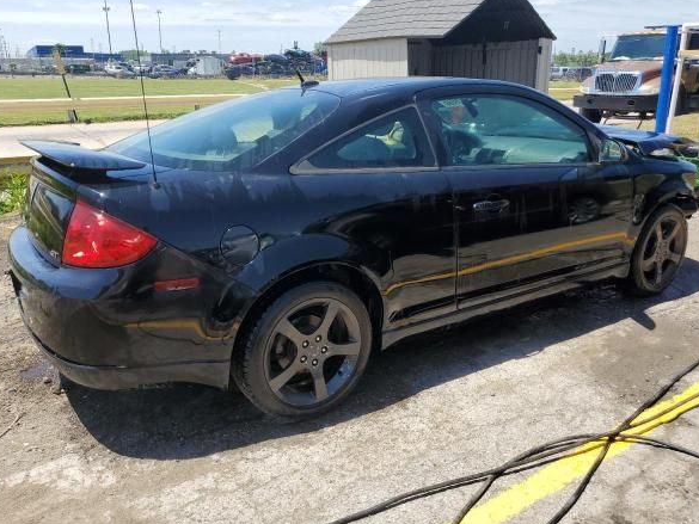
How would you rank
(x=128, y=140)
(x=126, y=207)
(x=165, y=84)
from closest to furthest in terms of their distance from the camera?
1. (x=126, y=207)
2. (x=128, y=140)
3. (x=165, y=84)

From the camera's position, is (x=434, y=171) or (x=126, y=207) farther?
(x=434, y=171)

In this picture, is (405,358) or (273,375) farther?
(405,358)

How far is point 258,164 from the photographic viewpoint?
280cm

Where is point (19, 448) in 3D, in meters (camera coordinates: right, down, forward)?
(-1.49, 0.84, 2.83)

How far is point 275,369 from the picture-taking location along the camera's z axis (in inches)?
116

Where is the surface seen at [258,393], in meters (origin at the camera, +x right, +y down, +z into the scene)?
(-0.41, 0.60, 2.85)

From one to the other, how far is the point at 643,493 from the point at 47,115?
76.3 feet

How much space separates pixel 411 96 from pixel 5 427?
2576mm

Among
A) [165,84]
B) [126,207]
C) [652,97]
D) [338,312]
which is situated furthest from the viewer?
[165,84]

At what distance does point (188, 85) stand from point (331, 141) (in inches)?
1519

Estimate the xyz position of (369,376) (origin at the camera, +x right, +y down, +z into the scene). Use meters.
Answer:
(0.11, 0.64, 3.48)

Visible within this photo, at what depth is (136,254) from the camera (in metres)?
2.47

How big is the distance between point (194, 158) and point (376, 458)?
161 centimetres

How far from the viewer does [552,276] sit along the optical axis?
3.82m

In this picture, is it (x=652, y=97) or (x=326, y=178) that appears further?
(x=652, y=97)

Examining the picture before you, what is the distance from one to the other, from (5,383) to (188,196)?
167 cm

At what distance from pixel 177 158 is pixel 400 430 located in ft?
5.46

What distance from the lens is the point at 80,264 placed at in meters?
2.50

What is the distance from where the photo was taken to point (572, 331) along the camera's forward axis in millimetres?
4092

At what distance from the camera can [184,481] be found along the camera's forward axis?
2.61m

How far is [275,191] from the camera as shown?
9.02ft

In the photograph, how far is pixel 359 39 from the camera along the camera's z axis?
9.12 meters
